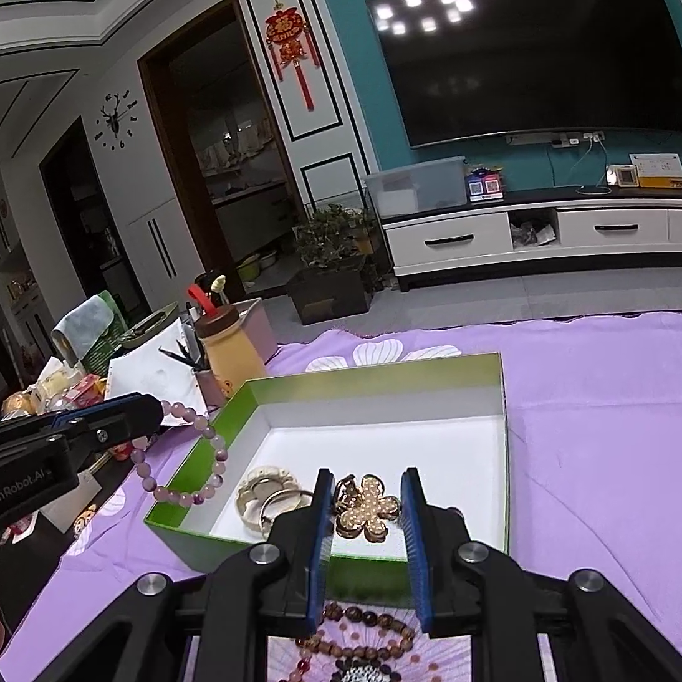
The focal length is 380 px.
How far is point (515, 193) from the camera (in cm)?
167.1
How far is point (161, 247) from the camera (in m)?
2.504
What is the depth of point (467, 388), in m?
0.355
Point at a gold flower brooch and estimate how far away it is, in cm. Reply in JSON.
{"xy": [366, 508], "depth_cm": 11.6}
